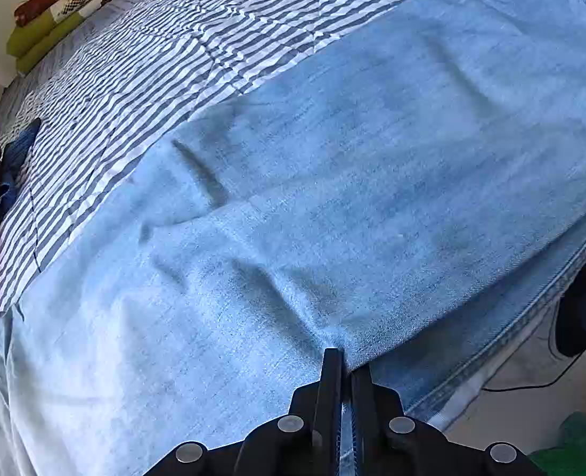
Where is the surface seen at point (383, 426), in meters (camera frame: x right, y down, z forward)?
(0.022, 0.047, 0.072)

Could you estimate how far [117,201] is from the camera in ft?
0.755

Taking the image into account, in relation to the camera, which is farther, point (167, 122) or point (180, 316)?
point (167, 122)

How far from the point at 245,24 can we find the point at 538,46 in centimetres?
29.9

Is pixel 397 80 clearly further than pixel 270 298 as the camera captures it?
Yes

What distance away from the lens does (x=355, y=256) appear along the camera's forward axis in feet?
0.481

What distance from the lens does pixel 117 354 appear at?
177mm

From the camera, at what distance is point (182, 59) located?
32.1 cm

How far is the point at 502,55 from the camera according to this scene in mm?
197

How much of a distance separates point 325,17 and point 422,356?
329 millimetres

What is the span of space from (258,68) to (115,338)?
250 mm

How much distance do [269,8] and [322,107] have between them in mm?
226

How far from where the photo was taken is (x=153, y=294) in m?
0.181

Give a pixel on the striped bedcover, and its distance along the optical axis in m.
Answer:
(216, 32), 0.329 m

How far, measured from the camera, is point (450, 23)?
229 mm

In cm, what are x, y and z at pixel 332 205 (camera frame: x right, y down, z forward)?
(1.9, -1.6, 16.2)

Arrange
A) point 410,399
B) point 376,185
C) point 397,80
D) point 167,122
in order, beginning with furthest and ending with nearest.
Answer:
point 167,122 → point 397,80 → point 376,185 → point 410,399

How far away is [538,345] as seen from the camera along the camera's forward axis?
523mm

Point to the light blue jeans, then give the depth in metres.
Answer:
(343, 175), 0.170 metres
